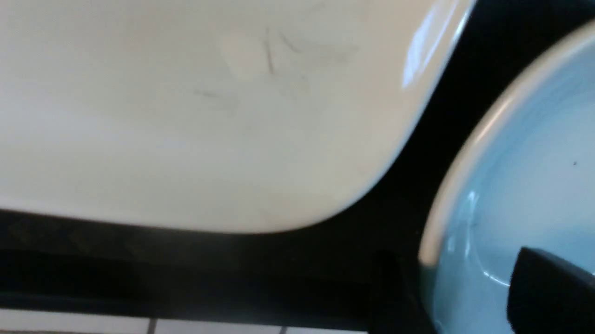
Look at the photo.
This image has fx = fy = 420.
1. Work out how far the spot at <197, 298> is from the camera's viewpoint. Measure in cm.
Maybe 13.7 cm.
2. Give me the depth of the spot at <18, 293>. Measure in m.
Looks like 0.120 m.
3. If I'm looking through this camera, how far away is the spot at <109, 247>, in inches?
Looks like 5.0 in.
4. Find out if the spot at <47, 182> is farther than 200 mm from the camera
no
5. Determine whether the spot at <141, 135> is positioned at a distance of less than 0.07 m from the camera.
no
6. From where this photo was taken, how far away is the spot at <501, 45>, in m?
The camera is 0.120 m from the spot at <501, 45>.
